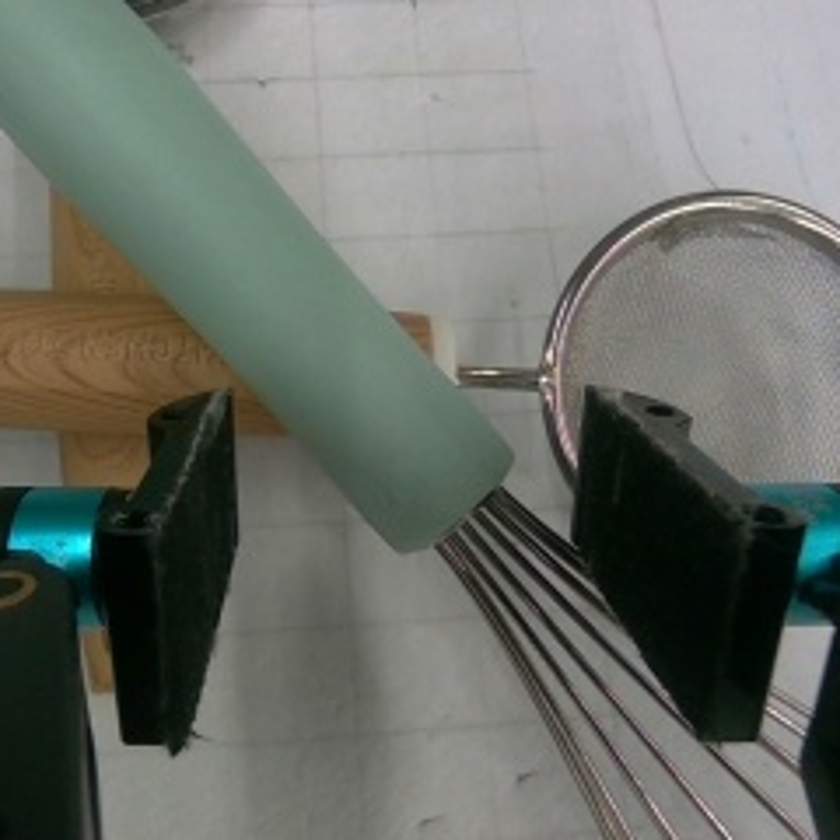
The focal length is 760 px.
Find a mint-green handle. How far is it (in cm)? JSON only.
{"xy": [96, 99], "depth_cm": 9.9}
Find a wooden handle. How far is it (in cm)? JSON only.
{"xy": [26, 358], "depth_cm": 11.6}
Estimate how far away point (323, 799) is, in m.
0.136
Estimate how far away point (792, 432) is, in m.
0.153
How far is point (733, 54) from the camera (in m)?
0.172
